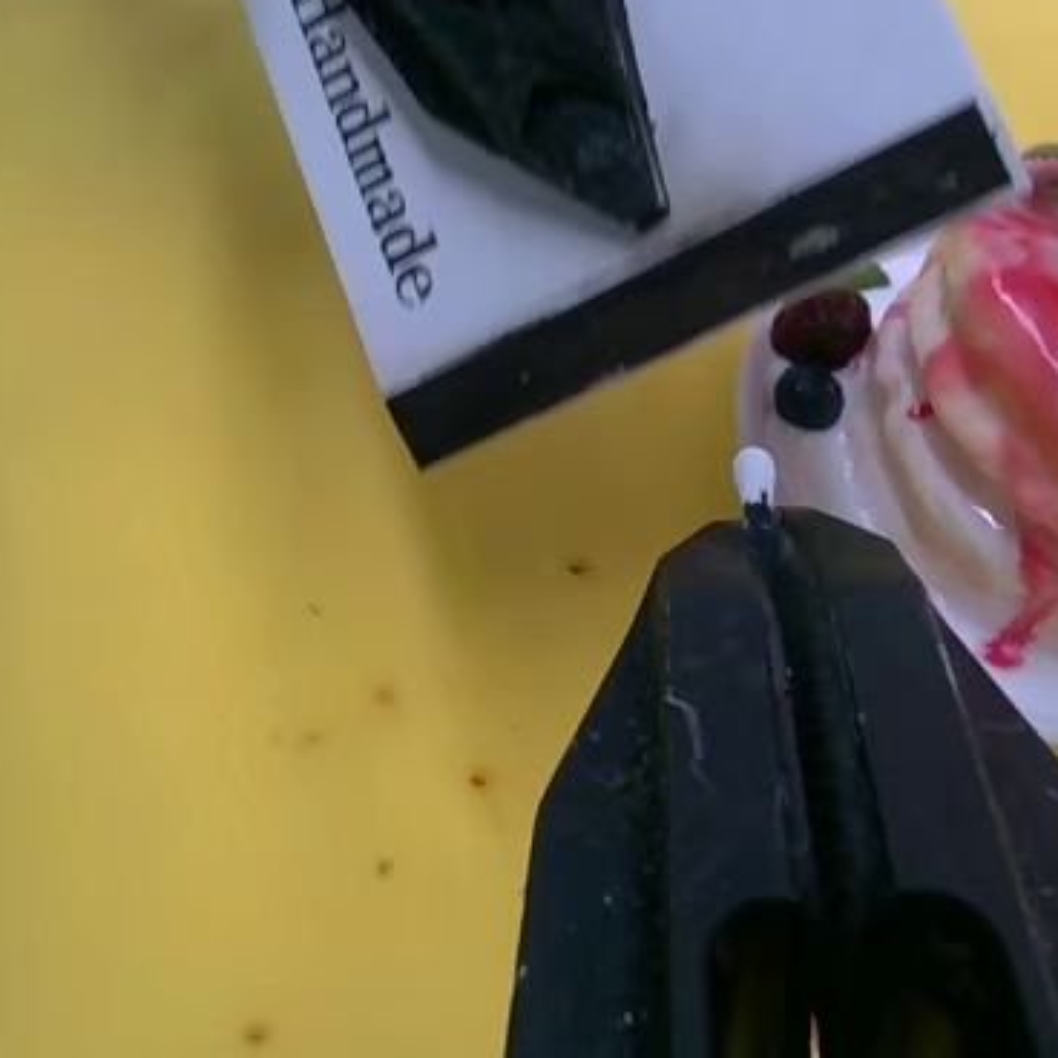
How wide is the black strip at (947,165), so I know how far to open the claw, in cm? ~1.0 centimetres
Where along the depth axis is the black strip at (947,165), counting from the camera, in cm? ~13.5 centimetres
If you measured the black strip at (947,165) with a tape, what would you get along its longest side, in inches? ~3.2 inches
